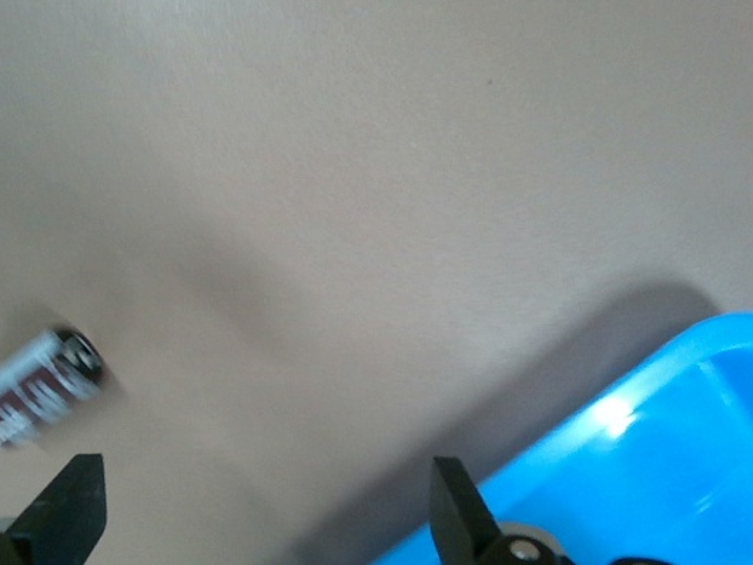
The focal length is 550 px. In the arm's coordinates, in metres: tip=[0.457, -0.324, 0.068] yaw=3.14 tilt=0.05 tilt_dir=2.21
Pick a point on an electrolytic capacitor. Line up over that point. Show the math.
Electrolytic capacitor: at (56, 371)
Going straight down, the gripper lands at: (273, 396)
Error right in the picture ≈ -0.082 m
Error up in the picture ≈ 0.022 m
Picture right, in the arm's axes = (cos(yaw), sin(yaw)) = (cos(3.14), sin(3.14)) = (-1.000, 0.002)
Picture up, in the arm's axes = (-sin(yaw), cos(yaw)) = (-0.002, -1.000)
Move = error right × picture right + error up × picture up = -0.082 × (-1.000, 0.002) + 0.022 × (-0.002, -1.000) = (0.082, -0.022) m
Target = tip + move = (0.457, -0.324) + (0.082, -0.022) = (0.539, -0.346) m
Distance to move = √(0.082² + (-0.022)²) = 0.085 m
Already lined up (within 0.02 m)? 0.085 ≥ 0.02, so no
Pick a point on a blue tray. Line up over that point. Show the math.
Blue tray: at (645, 474)
Going straight down, the gripper lands at: (273, 396)
Error right in the picture ≈ 0.168 m
Error up in the picture ≈ -0.042 m
Picture right, in the arm's axes = (cos(yaw), sin(yaw)) = (cos(3.14), sin(3.14)) = (-1.000, 0.002)
Picture up, in the arm's axes = (-sin(yaw), cos(yaw)) = (-0.002, -1.000)
Move = error right × picture right + error up × picture up = 0.168 × (-1.000, 0.002) + (-0.042) × (-0.002, -1.000) = (-0.168, 0.042) m
Target = tip + move = (0.457, -0.324) + (-0.168, 0.042) = (0.289, -0.282) m
Distance to move = √((-0.168)² + 0.042²) = 0.173 m
Already lined up (within 0.02 m)? 0.173 ≥ 0.02, so no
